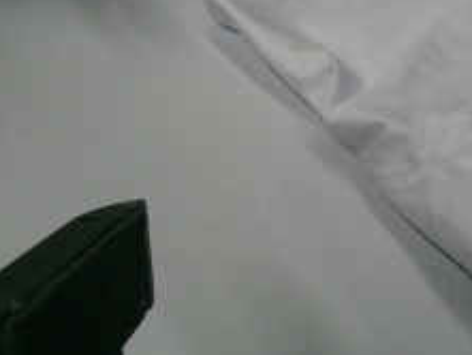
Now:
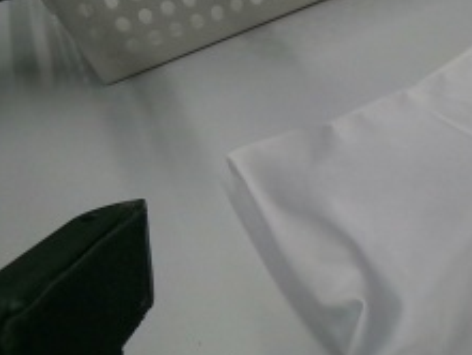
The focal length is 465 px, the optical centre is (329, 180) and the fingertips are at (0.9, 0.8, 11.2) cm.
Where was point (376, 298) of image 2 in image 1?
[342, 68]
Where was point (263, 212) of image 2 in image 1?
[241, 25]
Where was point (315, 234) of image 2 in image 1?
[287, 36]
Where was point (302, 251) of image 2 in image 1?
[279, 46]
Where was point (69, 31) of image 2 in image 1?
out of view
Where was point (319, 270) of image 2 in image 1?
[294, 55]
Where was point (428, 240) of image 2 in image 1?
[379, 38]
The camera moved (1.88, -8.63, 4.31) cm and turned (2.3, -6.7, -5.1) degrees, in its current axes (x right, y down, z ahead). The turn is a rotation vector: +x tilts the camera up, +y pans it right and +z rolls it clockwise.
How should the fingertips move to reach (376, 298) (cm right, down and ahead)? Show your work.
Same point in image 1: (342, 68)
Lens distortion: small
Corrected for the turn = (342, 68) rotated by (-2.3, 6.7, 5.1) degrees = (406, 90)
Shift in y = 90 − 298 = -208 px
Pixels from centre = 90 − 180 = -90 px
Depth = (focal length × move down − pixels from centre × move ahead) / shift = (465 × (-8.63) − (-90) × 4.31) / (-208) = (-4012.95 − (-387.9)) / (-208) = -3625.05 / (-208) = 17.4 cm
Right of the camera = (x − centre x) × depth / focal length = (376 − 329) × 17.4 / 465 = 1.8 cm
Down from the camera = (y − centre y) × depth / focal length = (298 − 180) × 17.4 / 465 = 4.4 cm
From the fingertips = (right, down, depth) − fingertips = (1.8, 4.4, 17.4) − (0.9, 0.8, 11.2) = (0.9, 3.6, 6.2) cm
Would the fingertips close on that exact spot? no
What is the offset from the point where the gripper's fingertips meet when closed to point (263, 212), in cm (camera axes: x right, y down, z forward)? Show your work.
Same point in image 1: (241, 25)
Lens distortion: small
Corrected for the turn = (241, 25) rotated by (-2.3, 6.7, 5.1) degrees = (310, 43)
Shift in y = 43 − 212 = -169 px
Pixels from centre = 43 − 180 = -137 px
Depth = (focal length × move down − pixels from centre × move ahead) / shift = (465 × (-8.63) − (-137) × 4.31) / (-169) = (-4012.95 − (-590.47)) / (-169) = -3422.48 / (-169) = 20.3 cm
Right of the camera = (x − centre x) × depth / focal length = (263 − 329) × 20.3 / 465 = -2.9 cm
Down from the camera = (y − centre y) × depth / focal length = (212 − 180) × 20.3 / 465 = 1.4 cm
From the fingertips = (right, down, depth) − fingertips = (-2.9, 1.4, 20.3) − (0.9, 0.8, 11.2) = (-3.8, 0.6, 9.1) cm
Would the fingertips close on that exact spot? no
